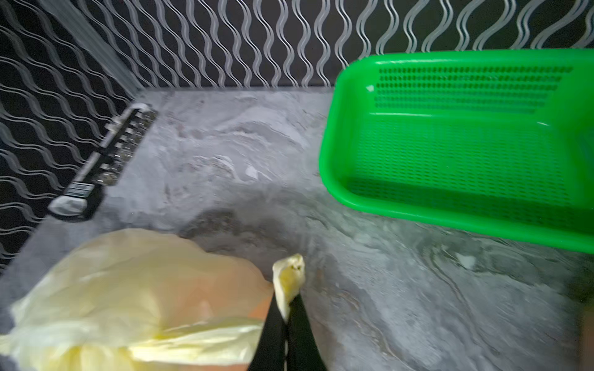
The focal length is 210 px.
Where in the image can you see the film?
(225, 298)

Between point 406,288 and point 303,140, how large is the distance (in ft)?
0.970

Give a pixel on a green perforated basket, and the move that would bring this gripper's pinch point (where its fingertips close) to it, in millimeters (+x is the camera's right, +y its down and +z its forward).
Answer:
(330,160), offset (59, -78, 194)

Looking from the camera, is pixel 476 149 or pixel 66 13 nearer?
pixel 476 149

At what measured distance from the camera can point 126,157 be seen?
19.99 inches

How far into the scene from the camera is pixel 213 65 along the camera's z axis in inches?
22.06

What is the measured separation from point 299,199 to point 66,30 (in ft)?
2.369

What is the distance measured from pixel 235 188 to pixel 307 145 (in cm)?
16.7

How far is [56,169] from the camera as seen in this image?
1.767 feet

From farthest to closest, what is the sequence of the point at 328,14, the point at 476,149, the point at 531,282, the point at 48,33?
the point at 48,33, the point at 328,14, the point at 476,149, the point at 531,282

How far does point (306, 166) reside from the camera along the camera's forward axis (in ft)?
1.320

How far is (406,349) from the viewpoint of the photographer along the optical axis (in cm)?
25.1

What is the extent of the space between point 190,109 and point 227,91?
111 millimetres

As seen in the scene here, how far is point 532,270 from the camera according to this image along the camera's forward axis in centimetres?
26.5

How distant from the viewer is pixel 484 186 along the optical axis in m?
0.320

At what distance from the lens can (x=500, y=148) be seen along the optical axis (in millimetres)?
343

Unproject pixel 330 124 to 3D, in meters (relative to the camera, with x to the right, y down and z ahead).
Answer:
(0.064, -0.082, 0.315)

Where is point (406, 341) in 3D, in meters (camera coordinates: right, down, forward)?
(0.146, 0.183, 0.254)
